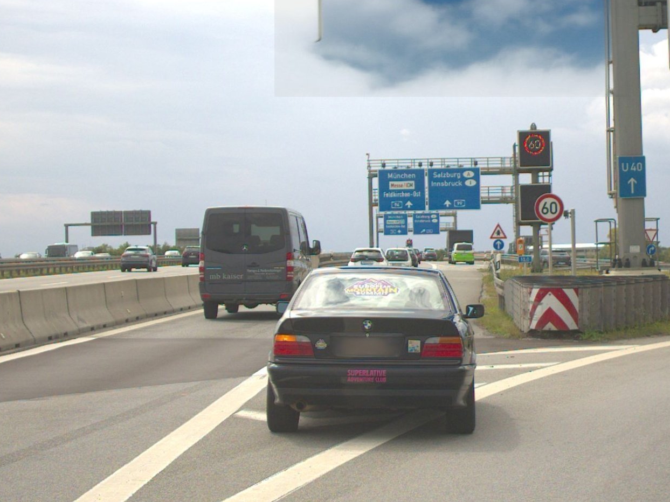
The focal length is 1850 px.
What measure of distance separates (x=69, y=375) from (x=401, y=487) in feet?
33.0

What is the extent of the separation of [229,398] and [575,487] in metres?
7.05

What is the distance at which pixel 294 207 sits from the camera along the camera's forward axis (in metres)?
36.6

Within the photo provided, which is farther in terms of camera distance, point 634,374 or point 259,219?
point 259,219

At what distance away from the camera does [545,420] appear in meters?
16.3

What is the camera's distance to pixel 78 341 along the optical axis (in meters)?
28.6

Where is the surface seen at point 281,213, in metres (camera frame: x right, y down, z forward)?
(-1.05, -0.73, 36.45)

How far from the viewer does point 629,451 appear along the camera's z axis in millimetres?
13852

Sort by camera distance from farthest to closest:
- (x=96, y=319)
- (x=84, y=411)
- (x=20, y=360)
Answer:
(x=96, y=319) → (x=20, y=360) → (x=84, y=411)

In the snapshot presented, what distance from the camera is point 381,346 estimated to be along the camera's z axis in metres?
14.0

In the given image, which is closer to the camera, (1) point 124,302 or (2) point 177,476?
(2) point 177,476

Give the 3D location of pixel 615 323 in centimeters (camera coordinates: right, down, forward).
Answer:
(466, 121, 3059)

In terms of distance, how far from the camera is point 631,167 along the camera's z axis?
41.2 meters

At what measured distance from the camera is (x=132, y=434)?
14.9 metres

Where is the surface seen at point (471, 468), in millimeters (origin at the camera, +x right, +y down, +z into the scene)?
(942, 1493, 12725)

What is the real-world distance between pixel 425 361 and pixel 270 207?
22742 mm

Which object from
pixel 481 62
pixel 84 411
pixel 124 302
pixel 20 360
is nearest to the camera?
pixel 84 411

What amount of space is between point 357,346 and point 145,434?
6.85 feet

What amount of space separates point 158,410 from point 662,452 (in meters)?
5.10

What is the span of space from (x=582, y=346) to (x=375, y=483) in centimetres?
1608

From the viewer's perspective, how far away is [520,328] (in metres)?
31.4

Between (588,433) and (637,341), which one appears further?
(637,341)

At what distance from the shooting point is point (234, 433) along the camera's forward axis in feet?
49.0
